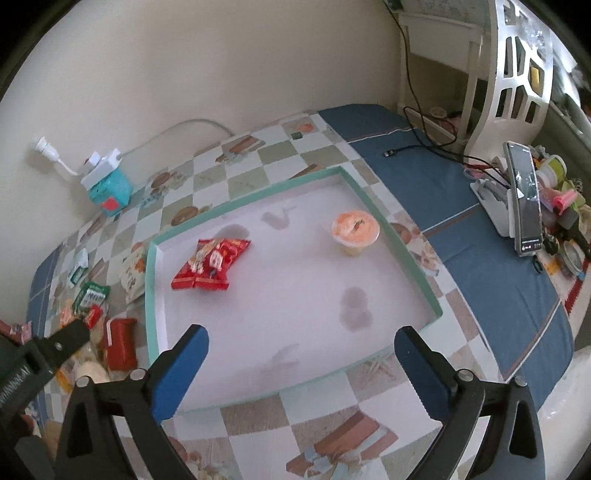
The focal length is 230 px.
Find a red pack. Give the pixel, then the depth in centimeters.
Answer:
(120, 343), 20.6 centimeters

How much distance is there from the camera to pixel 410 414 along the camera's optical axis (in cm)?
15.9

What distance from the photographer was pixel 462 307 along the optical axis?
0.664 ft

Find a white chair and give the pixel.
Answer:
(513, 70)

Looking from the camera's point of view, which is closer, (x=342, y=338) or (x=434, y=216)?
(x=342, y=338)

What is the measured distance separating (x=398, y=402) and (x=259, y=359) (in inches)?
5.65

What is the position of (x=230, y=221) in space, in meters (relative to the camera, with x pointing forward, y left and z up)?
(0.303, 0.096, 0.054)

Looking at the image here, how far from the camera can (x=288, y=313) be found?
0.752 feet

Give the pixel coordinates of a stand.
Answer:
[494,206]

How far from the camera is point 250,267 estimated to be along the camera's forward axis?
26.3cm

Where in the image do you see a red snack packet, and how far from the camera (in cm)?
(211, 267), 22.4 cm

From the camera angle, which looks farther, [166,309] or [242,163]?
[242,163]

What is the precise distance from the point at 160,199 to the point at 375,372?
45.2cm

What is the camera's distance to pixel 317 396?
18.5 centimetres

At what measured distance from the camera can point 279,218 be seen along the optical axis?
0.296m

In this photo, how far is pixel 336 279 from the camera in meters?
0.240

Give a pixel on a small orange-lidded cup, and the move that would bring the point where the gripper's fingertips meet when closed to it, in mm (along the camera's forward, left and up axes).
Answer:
(355,232), offset (93, -55, 65)

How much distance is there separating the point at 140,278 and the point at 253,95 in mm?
420

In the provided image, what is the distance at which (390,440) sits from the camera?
0.148 m

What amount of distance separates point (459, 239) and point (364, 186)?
0.154 metres

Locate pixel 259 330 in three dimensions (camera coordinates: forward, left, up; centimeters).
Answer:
(22.4, 4.2, -7.2)

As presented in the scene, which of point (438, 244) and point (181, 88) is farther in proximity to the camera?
point (181, 88)
